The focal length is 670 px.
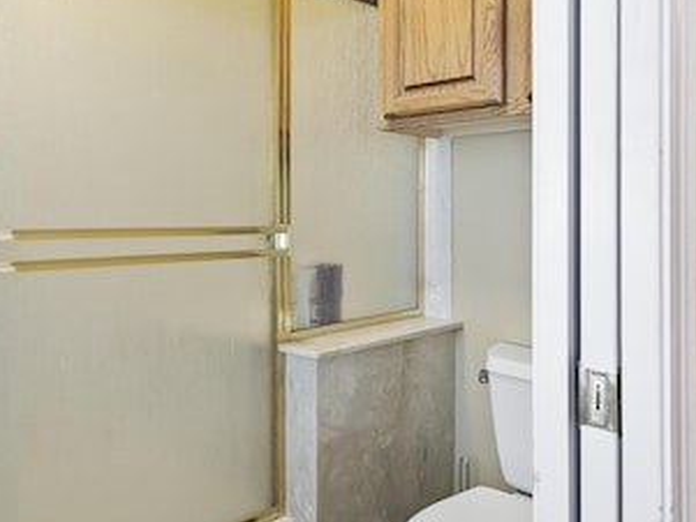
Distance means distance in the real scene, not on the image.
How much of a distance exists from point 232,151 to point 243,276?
35 cm

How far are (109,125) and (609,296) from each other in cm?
126

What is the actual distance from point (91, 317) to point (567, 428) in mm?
1164

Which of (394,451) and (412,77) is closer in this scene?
(412,77)

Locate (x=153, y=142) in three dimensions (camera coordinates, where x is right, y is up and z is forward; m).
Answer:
(-0.50, 0.30, 1.64)

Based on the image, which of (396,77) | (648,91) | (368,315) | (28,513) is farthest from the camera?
(368,315)

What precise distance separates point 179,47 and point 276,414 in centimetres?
104

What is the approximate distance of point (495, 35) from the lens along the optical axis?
1.54 m

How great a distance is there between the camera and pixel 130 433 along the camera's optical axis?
163 cm

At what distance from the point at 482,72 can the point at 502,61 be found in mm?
53

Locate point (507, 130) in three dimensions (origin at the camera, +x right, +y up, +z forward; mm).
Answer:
(456, 388, 2008)

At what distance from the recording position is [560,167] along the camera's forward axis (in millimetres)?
711

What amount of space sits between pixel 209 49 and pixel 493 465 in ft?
4.84

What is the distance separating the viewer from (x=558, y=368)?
2.39 feet

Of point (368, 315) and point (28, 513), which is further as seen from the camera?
point (368, 315)

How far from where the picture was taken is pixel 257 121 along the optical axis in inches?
73.1

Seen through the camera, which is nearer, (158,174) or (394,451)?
(158,174)

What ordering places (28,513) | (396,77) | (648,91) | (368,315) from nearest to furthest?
(648,91) < (28,513) < (396,77) < (368,315)

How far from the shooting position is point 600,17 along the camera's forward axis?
687 millimetres

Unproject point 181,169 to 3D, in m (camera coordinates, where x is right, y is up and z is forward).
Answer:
(-0.44, 0.24, 1.70)

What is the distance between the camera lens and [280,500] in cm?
190

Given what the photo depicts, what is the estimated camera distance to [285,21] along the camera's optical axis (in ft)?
6.16

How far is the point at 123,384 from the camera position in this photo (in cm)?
162
